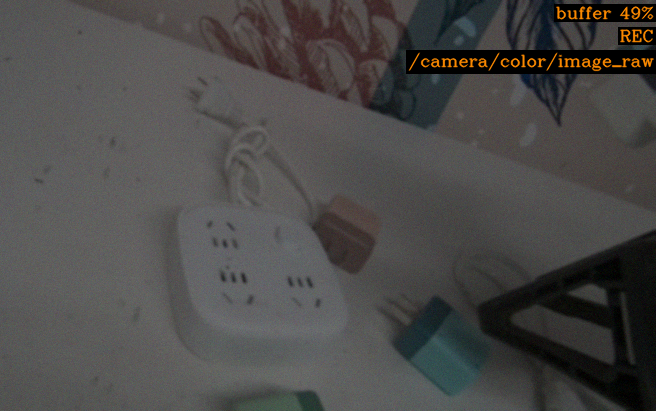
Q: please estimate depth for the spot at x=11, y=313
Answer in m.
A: Roughly 0.222 meters
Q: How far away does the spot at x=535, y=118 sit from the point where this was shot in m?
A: Roughly 0.685 meters
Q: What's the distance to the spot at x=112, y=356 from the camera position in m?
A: Roughly 0.233 meters
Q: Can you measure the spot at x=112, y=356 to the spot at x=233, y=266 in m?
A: Roughly 0.081 meters
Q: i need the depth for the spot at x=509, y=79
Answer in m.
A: Roughly 0.652 meters
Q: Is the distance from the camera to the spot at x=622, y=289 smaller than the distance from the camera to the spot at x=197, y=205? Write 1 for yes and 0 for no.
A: 1
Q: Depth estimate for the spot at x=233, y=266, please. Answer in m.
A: Roughly 0.277 meters
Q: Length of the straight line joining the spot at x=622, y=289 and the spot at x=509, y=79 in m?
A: Roughly 0.451 meters
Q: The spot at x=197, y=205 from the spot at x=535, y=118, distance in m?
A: Roughly 0.507 meters
